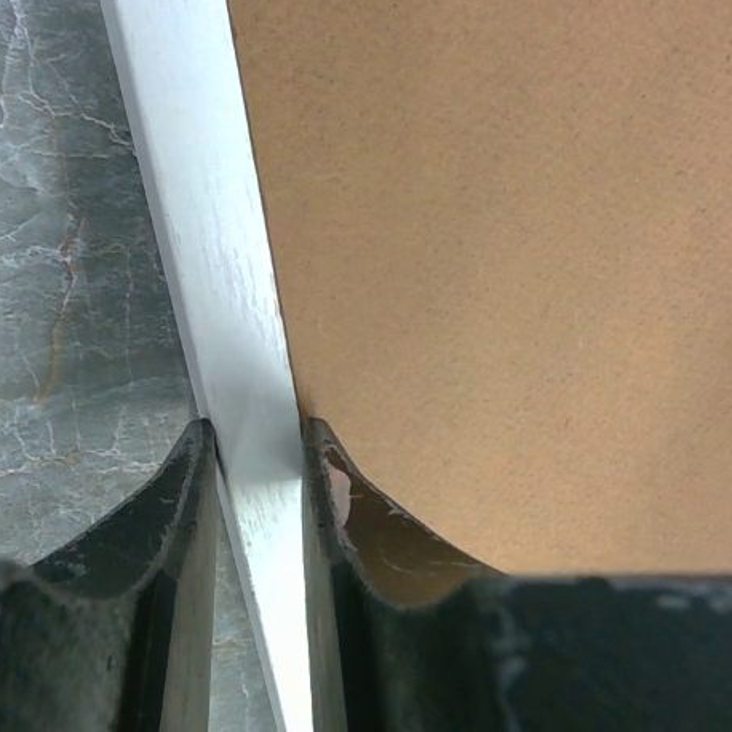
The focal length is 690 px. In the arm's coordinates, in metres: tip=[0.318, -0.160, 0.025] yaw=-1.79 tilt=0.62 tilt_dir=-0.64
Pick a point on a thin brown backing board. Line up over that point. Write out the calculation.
Thin brown backing board: at (600, 157)
Going straight down, the gripper lands at: (255, 429)
Error right in the picture ≈ 0.077 m
Error up in the picture ≈ 0.057 m
Picture right, in the arm's axes = (cos(yaw), sin(yaw)) = (cos(-1.79), sin(-1.79)) = (-0.217, -0.976)
Picture up, in the arm's axes = (-sin(yaw), cos(yaw)) = (0.976, -0.217)
Move = error right × picture right + error up × picture up = 0.077 × (-0.217, -0.976) + 0.057 × (0.976, -0.217) = (0.039, -0.088) m
Goal = tip + move = (0.318, -0.160) + (0.039, -0.088) = (0.357, -0.248) m
Length of the move = √(0.039² + (-0.088)²) = 0.096 m
Already lined up (within 0.02 m)? 0.096 ≥ 0.02, so no
